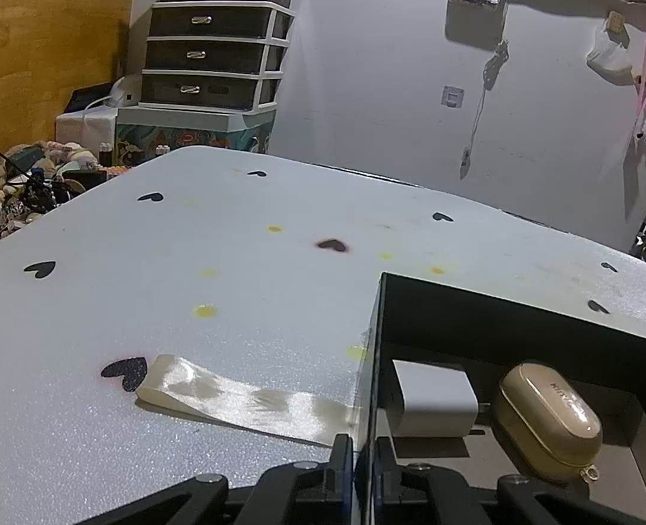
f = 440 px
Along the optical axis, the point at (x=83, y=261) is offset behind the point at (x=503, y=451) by 120 mm.
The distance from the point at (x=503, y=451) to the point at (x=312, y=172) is 484 mm.
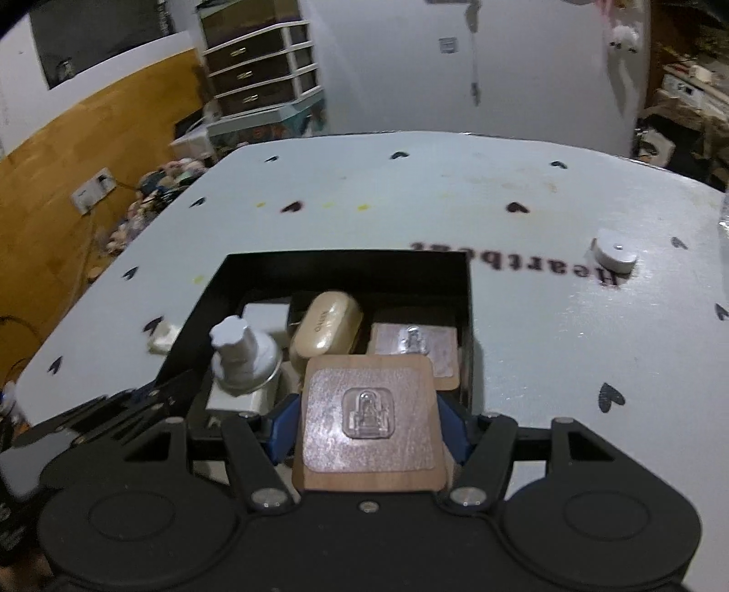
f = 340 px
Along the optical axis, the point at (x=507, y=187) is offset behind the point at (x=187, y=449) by 318 mm.
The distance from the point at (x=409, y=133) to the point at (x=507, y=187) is 252 mm.
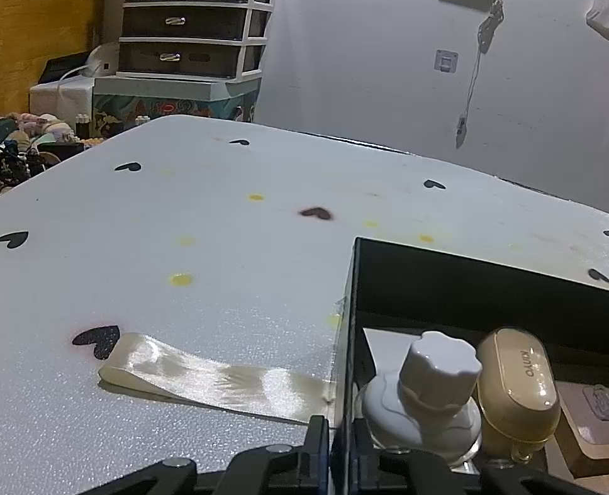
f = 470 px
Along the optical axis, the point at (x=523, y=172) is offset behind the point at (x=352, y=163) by 562 mm.
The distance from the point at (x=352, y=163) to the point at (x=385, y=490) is 501 mm.
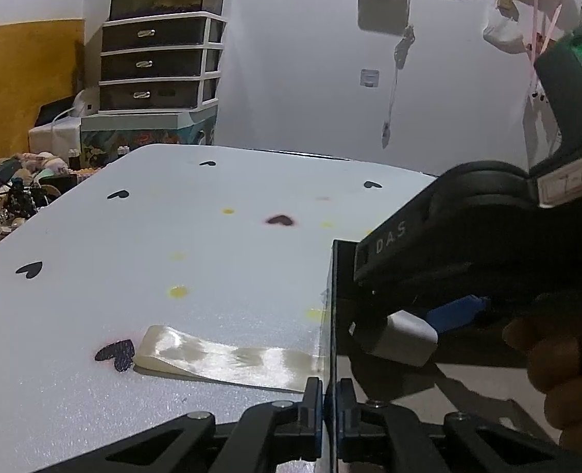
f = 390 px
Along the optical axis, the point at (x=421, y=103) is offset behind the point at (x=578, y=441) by 983 mm.
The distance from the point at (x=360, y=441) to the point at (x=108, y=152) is 1069 mm.
